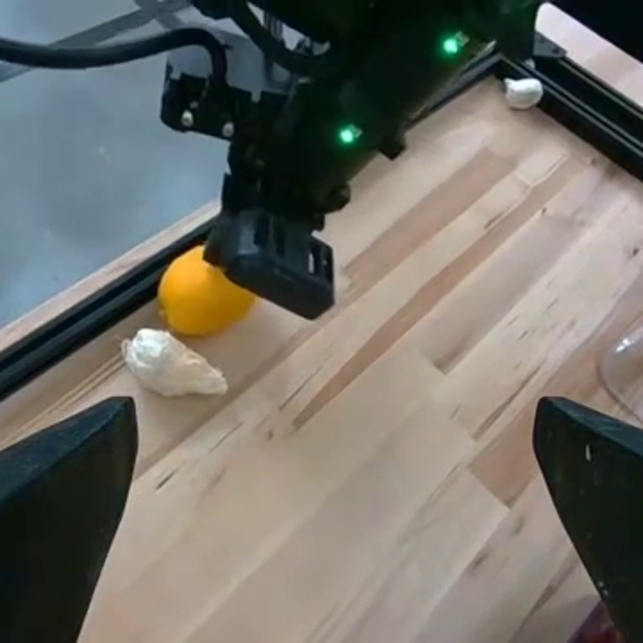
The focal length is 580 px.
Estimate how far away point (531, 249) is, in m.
0.502
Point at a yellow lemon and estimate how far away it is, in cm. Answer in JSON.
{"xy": [204, 302], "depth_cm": 37.9}
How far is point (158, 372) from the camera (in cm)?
36.1
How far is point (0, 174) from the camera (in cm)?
154.6
